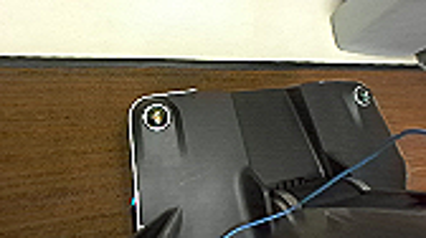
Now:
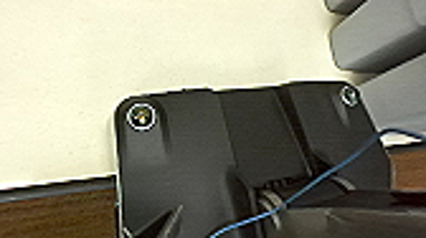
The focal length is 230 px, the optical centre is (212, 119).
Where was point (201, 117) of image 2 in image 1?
[215, 118]
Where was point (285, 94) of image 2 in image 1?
[297, 95]
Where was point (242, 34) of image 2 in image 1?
[252, 34]
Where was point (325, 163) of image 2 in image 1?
[338, 163]
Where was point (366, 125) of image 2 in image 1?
[379, 125]
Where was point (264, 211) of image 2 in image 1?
[279, 211]
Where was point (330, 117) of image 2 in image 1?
[343, 118]
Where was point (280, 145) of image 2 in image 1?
[292, 146]
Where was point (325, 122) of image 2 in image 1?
[338, 123]
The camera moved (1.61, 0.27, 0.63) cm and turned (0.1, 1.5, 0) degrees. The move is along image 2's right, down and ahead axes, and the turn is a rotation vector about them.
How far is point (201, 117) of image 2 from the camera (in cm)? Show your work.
In image 1: (215, 118)
Lens distortion: small
With the camera's turn undone = (215, 118) rotated by (-0.1, -1.5, 0) degrees = (209, 118)
Disparity in x = 209 − 201 = 8 px, too small to triangulate
Depth ≈ 49.1 cm
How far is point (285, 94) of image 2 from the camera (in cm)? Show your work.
In image 1: (297, 95)
Lens distortion: small
With the camera's turn undone = (297, 95) rotated by (-0.1, -1.5, 0) degrees = (290, 96)
Disparity in x = 290 − 285 = 5 px, too small to triangulate
Depth ≈ 58.8 cm
